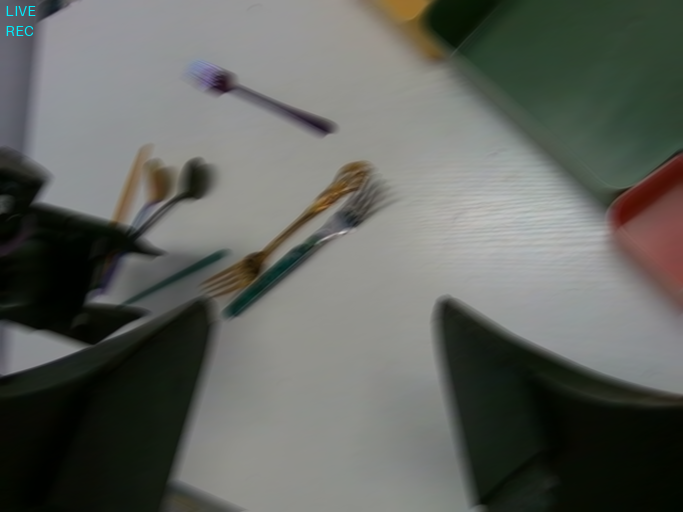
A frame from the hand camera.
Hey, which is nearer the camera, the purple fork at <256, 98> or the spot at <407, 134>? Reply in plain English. Measured from the camera, the closer of the purple fork at <256, 98> and the spot at <407, 134> is the spot at <407, 134>.
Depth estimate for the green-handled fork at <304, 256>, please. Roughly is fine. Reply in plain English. The green-handled fork at <304, 256> has a depth from the camera of 39 cm.
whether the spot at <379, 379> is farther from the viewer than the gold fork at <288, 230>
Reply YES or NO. NO
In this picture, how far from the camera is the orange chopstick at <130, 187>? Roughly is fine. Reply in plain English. From the viewpoint of this photo, the orange chopstick at <130, 187> is 54 cm away.
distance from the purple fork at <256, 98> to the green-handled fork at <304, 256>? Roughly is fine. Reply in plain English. Between the purple fork at <256, 98> and the green-handled fork at <304, 256>, the distance is 19 cm.
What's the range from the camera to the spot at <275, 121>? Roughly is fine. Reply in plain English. The spot at <275, 121> appears at a camera distance of 43 cm.
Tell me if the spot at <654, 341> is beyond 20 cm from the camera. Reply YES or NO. YES
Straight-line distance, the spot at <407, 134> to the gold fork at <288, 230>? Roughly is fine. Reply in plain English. The estimated distance from the gold fork at <288, 230> to the spot at <407, 134> is 14 cm.
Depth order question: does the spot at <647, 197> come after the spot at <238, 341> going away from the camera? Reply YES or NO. NO
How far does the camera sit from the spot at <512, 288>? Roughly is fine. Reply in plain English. From where the picture was taken, the spot at <512, 288> is about 30 cm away.
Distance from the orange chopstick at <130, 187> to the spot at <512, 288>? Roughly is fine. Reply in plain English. The actual distance between the spot at <512, 288> and the orange chopstick at <130, 187> is close to 48 cm.
